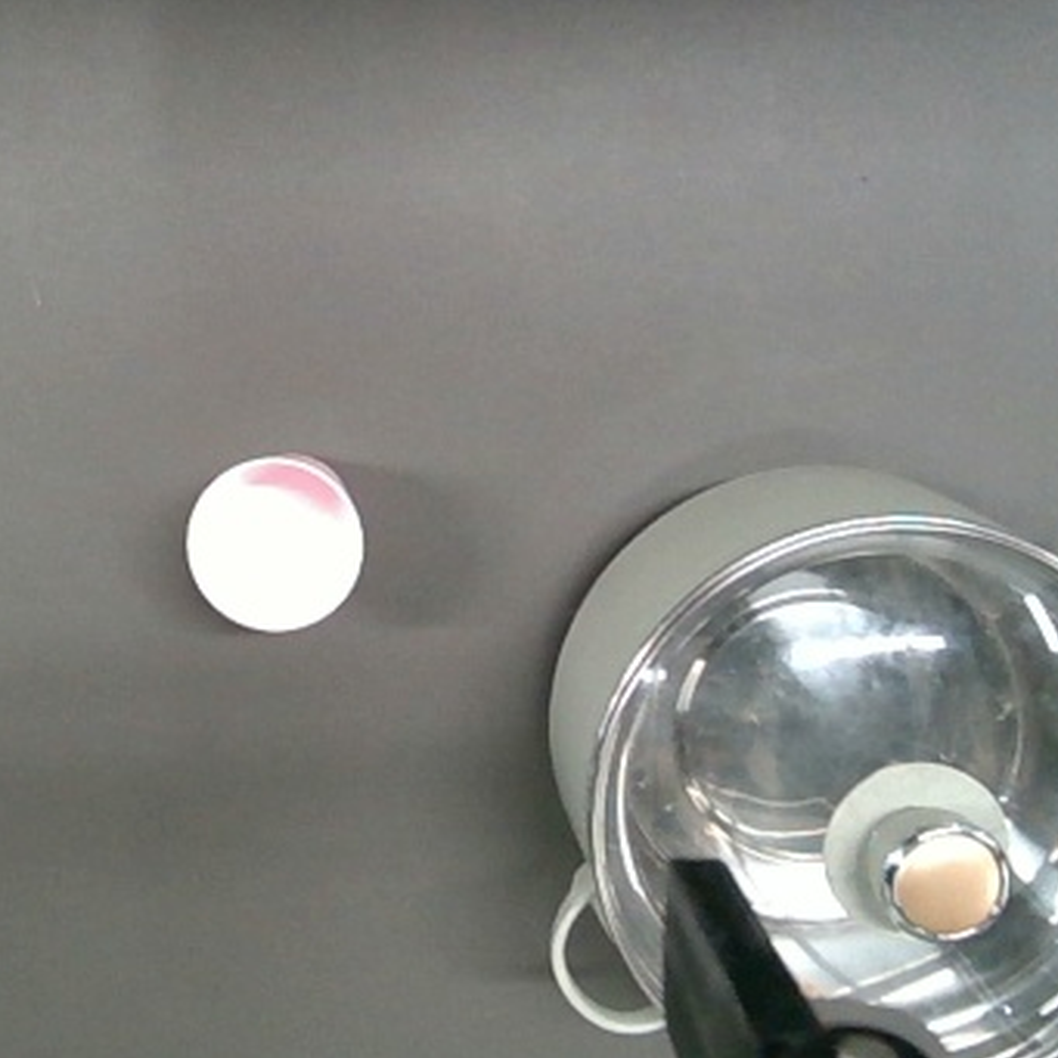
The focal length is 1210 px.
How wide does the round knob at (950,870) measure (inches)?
1.7 in
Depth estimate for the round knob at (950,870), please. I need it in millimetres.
429 mm
